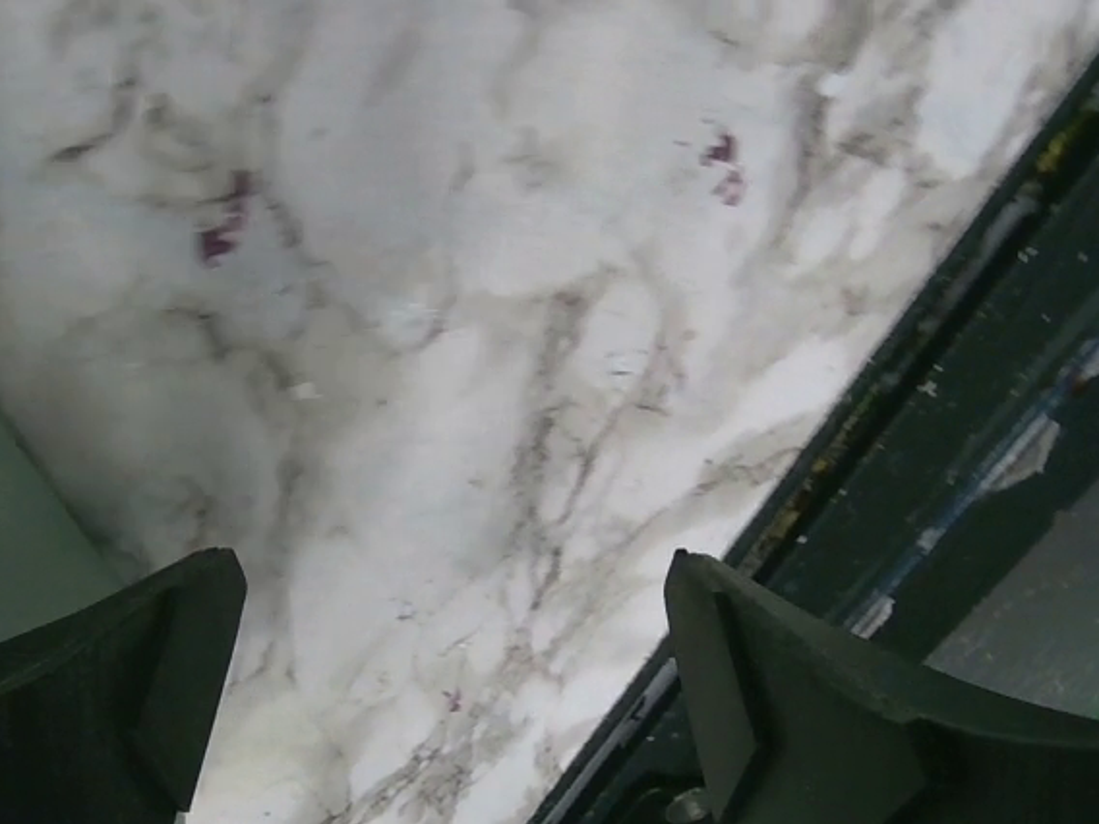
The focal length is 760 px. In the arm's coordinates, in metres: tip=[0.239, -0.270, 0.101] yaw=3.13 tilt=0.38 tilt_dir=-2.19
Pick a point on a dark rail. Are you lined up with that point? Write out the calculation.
Dark rail: pixel (945, 387)
Where the gripper would land: (395, 383)
Error right in the image ~ 0.203 m
Error up in the image ~ -0.027 m
Image right, in the arm's axes = (cos(yaw), sin(yaw)) = (cos(3.13), sin(3.13)) = (-1.000, 0.012)
Image up, in the arm's axes = (-sin(yaw), cos(yaw)) = (-0.012, -1.000)
Move = error right * image right + error up * image up = 0.203 * (-1.000, 0.012) + (-0.027) * (-0.012, -1.000) = (-0.203, 0.029) m
Target = tip + move = (0.239, -0.270) + (-0.203, 0.029) = (0.036, -0.241) m
Distance to move = sqrt((-0.203)**2 + 0.029**2) = 0.205 m
Lined up (within 0.02 m)? 0.205 >= 0.02, so no
